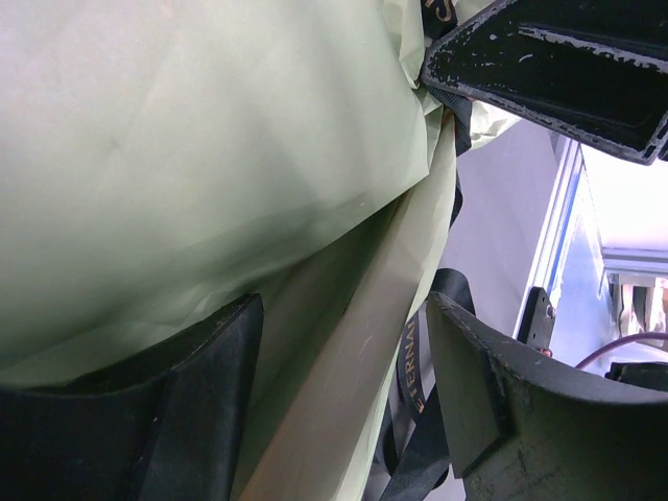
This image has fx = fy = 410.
<question>distance camera the paper near (188, 157)
A rough figure will do.</question>
<answer>~11 cm</answer>
<question>How should I move, left or right, to get my gripper in line with the paper near (188, 157)?</question>
<answer>left</answer>
